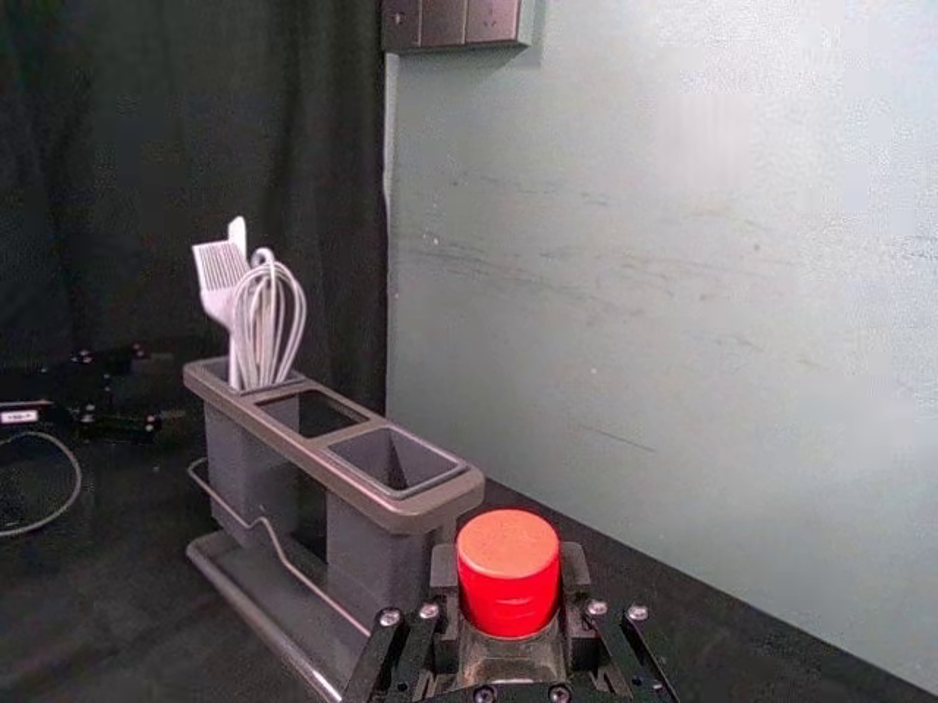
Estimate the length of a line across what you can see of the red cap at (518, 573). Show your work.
True size ≈ 2.4 cm
Edges: (458, 573), (560, 573)
Size in pixels = 560 - 458 = 102 px
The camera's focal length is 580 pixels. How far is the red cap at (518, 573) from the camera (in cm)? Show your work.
Distance from the camera = focal length × true size / size in pixels = 580 × 2.4 / 102 = 13.6 cm
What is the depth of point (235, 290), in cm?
36.9
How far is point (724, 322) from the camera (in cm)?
71.0
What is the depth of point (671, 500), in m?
0.799
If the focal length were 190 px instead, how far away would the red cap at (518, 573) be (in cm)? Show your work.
Distance from the camera = focal length × true size / size in pixels = 190 × 2.4 / 102 = 4.5 cm
